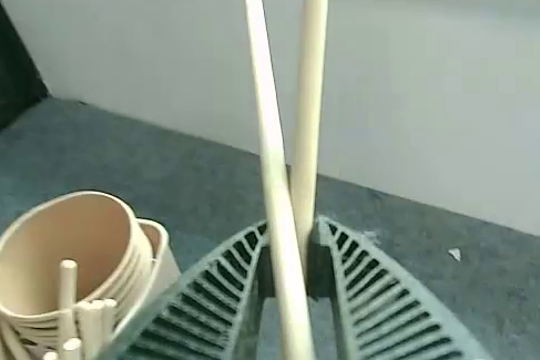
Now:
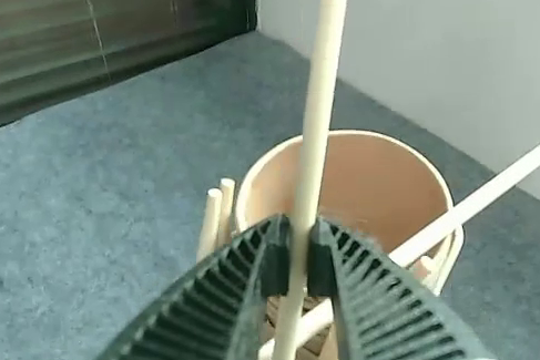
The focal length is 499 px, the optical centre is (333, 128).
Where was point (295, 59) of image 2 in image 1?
[93, 113]
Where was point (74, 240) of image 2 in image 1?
out of view
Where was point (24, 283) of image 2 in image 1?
out of view
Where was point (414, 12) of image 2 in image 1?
[165, 51]
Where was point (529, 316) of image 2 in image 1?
hidden
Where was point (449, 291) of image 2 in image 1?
hidden
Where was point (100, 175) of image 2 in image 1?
out of view
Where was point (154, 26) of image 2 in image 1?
out of view
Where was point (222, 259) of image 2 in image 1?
on the gripper
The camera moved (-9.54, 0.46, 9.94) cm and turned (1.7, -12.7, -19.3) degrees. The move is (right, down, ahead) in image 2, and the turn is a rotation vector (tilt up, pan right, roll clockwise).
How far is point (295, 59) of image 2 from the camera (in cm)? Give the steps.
Match in image 1: (93, 113)
Lens distortion: small
Without the rotation = (93, 113) rotated by (-1.7, 12.7, 19.3) degrees = (231, 73)
Parallax in x = 231 - 295 = -64 px
Pixels from centre = 231 - 333 = -102 px
Depth = (focal length × move right - pixels from centre × move ahead) / parallax = (499 × (-9.54) - (-102) × 9.94) / (-64) = (-4760.46 - (-1013.88)) / (-64) = -3746.58 / (-64) = 58.5 cm
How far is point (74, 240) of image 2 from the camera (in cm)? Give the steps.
Match in image 1: out of view, so can't triangulate
Depth by eye ≈ 37.5 cm
